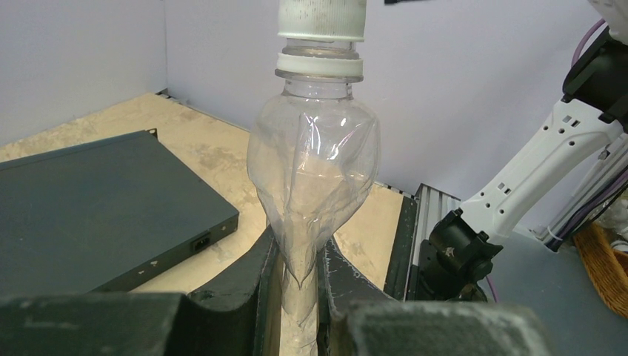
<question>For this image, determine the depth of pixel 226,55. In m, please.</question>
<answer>0.779 m</answer>
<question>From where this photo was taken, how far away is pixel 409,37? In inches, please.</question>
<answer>24.6 in</answer>
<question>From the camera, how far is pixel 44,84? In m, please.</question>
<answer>0.588 m</answer>
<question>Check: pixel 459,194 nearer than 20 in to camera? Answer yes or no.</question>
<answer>no</answer>
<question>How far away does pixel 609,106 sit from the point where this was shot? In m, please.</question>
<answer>0.348 m</answer>
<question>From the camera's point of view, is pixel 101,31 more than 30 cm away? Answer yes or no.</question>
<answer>yes</answer>
